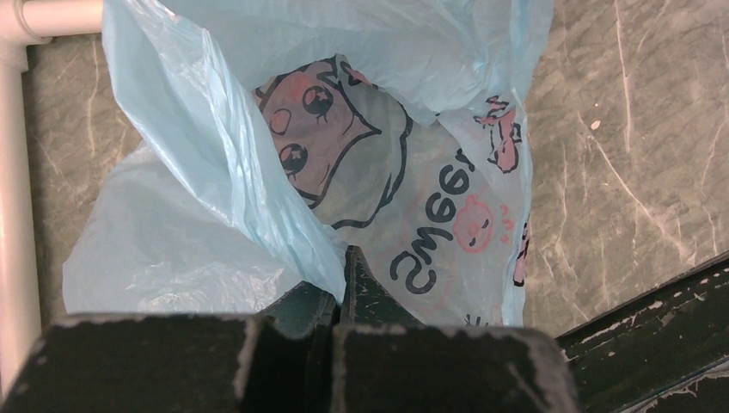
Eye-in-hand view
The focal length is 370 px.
depth reading for the plastic bag at x=413, y=198:
296mm.
depth reading for the spot at x=358, y=315:
80mm.
depth reading for the spot at x=707, y=206:
282mm.
depth reading for the spot at x=244, y=377:
33mm.
depth reading for the spot at x=578, y=356:
288mm.
depth reading for the spot at x=192, y=274:
251mm.
depth of the spot at x=331, y=206:
295mm.
the spot at x=21, y=272 distance from lens:
284mm.
